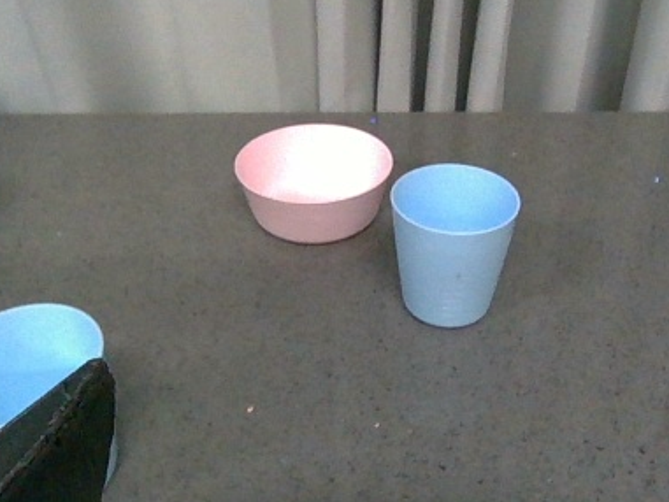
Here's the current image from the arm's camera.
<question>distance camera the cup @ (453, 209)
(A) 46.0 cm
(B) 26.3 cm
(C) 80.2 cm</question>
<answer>(A) 46.0 cm</answer>
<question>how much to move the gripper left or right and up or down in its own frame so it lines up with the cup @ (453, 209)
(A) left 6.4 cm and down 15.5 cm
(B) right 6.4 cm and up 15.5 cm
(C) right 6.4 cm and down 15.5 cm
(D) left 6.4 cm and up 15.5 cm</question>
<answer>(C) right 6.4 cm and down 15.5 cm</answer>
